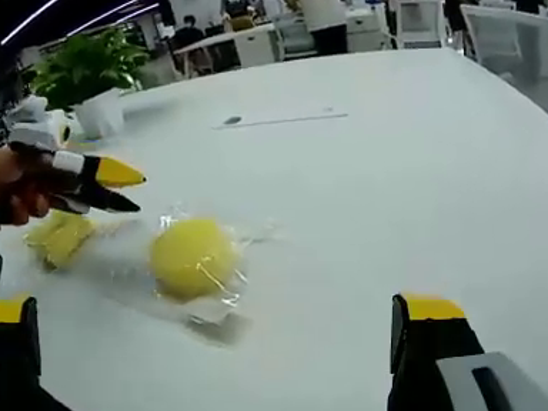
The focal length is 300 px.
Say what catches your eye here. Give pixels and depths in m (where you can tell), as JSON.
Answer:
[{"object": "white table", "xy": [441, 189], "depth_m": 0.332}, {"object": "round yellow silicone block", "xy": [191, 256], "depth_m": 0.269}, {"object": "clear plastic wrap", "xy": [216, 310]}]

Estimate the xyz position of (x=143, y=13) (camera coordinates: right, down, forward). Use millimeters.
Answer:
(-2426, -3756, 4586)

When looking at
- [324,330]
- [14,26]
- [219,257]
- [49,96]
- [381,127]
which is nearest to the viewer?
[324,330]

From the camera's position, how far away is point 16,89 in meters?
4.016

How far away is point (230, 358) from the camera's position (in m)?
0.221

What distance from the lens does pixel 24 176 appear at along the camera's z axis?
25.1cm

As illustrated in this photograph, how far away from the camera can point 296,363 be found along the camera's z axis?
211mm

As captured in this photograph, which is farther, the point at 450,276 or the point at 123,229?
the point at 123,229

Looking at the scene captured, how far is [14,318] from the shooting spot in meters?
0.066

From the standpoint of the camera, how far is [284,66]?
99.2 centimetres

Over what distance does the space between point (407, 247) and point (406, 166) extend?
5.81 inches

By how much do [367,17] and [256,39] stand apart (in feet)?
4.016

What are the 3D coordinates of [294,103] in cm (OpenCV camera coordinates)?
(5.2, -22.8, 65.4)

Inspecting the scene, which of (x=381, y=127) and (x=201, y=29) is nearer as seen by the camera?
(x=381, y=127)

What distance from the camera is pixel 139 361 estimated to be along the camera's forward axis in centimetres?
22.2

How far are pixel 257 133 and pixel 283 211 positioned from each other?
25.1cm

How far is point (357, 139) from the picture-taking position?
46.8 centimetres

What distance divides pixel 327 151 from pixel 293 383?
341 mm
